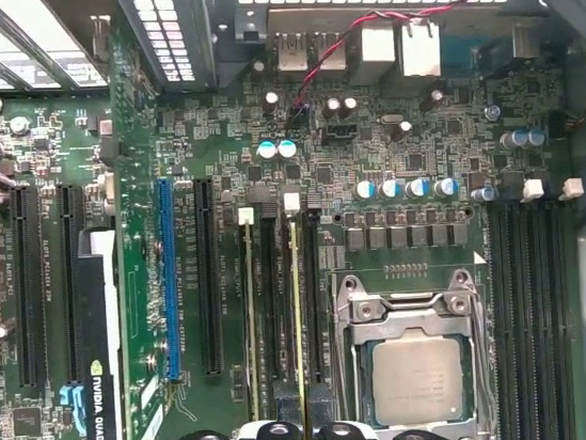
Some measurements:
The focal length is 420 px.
Please compute the straight-line distance between the graphics card at <100, 350> and the CPU socket at <421, 377>. -> 145 mm
Which one's further back, point <338, 36> or the graphics card at <100, 350>? -> Point <338, 36>
For point <411, 204> and point <143, 158>, how much farther from the camera is the first? -> 52 mm
In terms of depth, which comes first from the camera: point <179, 34> or the CPU socket at <421, 377>? -> Point <179, 34>
how far away is point <523, 203> from the camera in this shot -> 210 mm
